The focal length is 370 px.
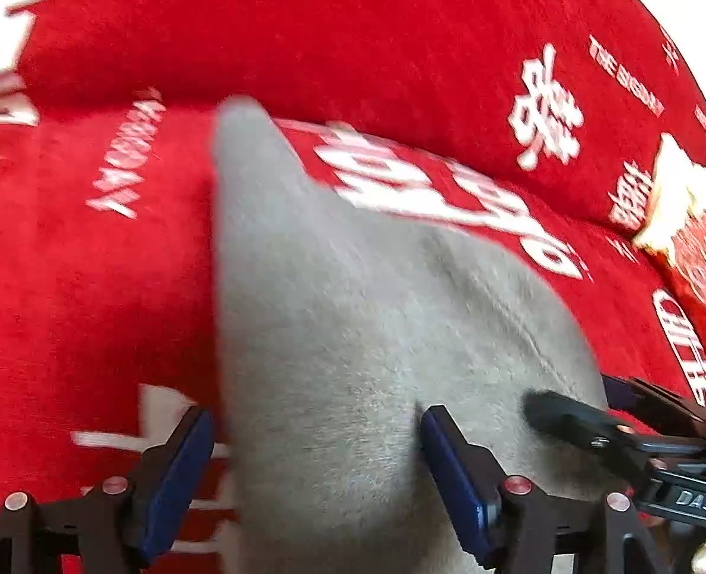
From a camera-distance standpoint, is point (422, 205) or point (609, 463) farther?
point (422, 205)

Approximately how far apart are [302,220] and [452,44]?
0.39 metres

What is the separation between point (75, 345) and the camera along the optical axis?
0.15 meters

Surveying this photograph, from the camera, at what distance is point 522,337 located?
0.630 ft

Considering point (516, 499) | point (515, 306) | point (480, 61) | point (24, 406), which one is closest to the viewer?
point (516, 499)

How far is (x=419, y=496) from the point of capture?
10.9cm

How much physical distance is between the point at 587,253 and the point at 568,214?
11.3 centimetres

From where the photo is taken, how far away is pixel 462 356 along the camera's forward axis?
0.566 feet

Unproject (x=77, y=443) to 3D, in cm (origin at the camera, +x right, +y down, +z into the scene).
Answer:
(-13.1, 7.3, 12.6)

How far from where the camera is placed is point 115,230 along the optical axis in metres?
0.21

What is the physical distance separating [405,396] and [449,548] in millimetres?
61

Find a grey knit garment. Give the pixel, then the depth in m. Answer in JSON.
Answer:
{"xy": [343, 386], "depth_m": 0.129}

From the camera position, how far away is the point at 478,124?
47.1 centimetres

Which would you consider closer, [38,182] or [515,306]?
[515,306]

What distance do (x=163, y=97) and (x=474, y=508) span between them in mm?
479

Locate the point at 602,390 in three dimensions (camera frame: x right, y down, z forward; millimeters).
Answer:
(163, 61, 189)

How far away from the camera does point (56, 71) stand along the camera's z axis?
0.27 metres

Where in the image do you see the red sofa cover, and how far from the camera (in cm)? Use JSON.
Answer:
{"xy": [16, 296], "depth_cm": 15.3}

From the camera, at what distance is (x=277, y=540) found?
0.10 meters
